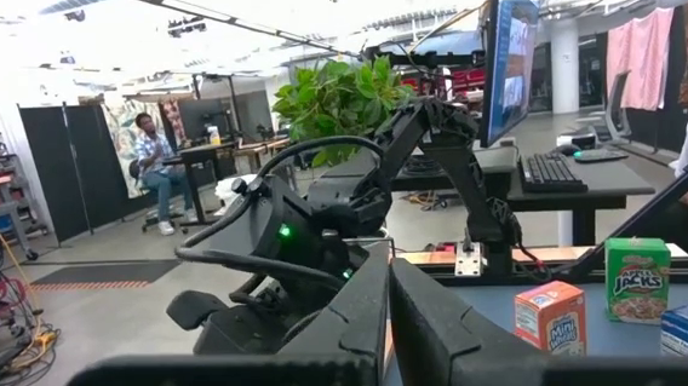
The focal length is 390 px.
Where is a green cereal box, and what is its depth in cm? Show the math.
Position in the image: (636, 255)
Opposite edges: (638, 238), (638, 322)
Span in pixels = 322 - 238 = 84 px
Real span ≈ 12.7 cm
Depth = focal length × real span / span in pixels = 390 × 12.7 / 84 = 59.0 cm
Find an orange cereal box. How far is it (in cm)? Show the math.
Position in the image: (550, 305)
Opposite edges: (515, 318), (584, 318)
Span in pixels = 584 - 515 = 69 px
Real span ≈ 8.0 cm
Depth = focal length × real span / span in pixels = 390 × 8.0 / 69 = 45.2 cm
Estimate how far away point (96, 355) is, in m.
2.223
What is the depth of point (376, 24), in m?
4.476
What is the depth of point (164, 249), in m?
3.850
